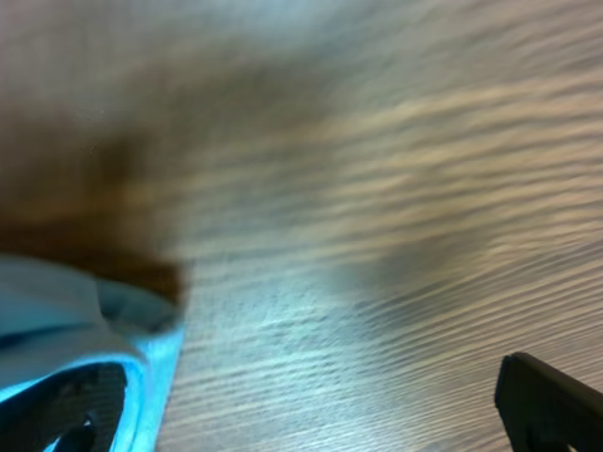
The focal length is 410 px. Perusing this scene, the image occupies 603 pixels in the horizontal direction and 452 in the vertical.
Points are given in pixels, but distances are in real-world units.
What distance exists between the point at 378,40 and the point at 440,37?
20 millimetres

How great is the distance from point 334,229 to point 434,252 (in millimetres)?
41

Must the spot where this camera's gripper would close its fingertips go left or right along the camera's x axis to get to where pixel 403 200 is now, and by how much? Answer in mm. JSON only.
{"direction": "right", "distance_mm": 35}

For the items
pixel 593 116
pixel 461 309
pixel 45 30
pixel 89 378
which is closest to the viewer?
pixel 89 378

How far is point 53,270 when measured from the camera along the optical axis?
0.455ft

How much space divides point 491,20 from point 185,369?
167 mm

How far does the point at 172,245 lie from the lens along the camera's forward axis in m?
0.14

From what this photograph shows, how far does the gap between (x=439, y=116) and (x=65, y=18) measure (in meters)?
0.12

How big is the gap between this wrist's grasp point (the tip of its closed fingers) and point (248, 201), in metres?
0.07

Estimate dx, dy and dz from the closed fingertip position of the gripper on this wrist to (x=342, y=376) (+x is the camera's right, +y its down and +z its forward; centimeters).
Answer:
(1.6, 3.0, 7.9)

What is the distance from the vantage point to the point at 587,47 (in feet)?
0.44

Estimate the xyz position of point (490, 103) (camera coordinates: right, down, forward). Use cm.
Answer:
(6.5, -4.2, 13.8)

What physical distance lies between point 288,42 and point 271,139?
0.099 feet

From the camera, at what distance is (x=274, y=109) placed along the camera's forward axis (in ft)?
0.43

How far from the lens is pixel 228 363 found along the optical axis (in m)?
0.17

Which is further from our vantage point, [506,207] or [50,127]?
[506,207]

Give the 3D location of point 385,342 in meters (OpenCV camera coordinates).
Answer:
(0.035, 0.049, 0.170)

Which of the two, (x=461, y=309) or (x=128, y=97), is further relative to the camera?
(x=461, y=309)

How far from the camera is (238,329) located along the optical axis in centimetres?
15.9

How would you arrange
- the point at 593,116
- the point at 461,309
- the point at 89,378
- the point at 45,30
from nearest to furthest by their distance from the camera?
the point at 89,378 → the point at 45,30 → the point at 593,116 → the point at 461,309

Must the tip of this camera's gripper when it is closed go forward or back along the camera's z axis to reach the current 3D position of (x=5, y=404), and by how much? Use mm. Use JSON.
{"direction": "back", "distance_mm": 28}

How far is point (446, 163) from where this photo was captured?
0.14m

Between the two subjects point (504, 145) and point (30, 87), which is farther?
point (504, 145)

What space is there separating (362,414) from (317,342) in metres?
0.05

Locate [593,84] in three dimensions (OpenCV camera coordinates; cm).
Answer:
(10.3, -5.0, 14.0)

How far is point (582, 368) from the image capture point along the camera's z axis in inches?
7.48

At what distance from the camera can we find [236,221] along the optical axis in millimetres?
143
